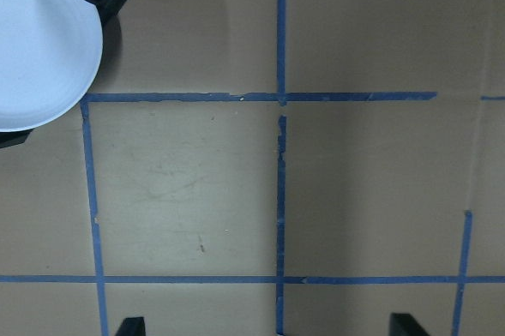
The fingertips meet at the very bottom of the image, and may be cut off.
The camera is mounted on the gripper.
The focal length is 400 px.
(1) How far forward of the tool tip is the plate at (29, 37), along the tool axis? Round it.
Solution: 31 cm along the approach axis.
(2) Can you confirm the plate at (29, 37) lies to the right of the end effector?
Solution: no
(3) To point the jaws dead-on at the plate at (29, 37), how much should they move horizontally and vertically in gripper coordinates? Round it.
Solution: Shift 25 cm left and 19 cm up.
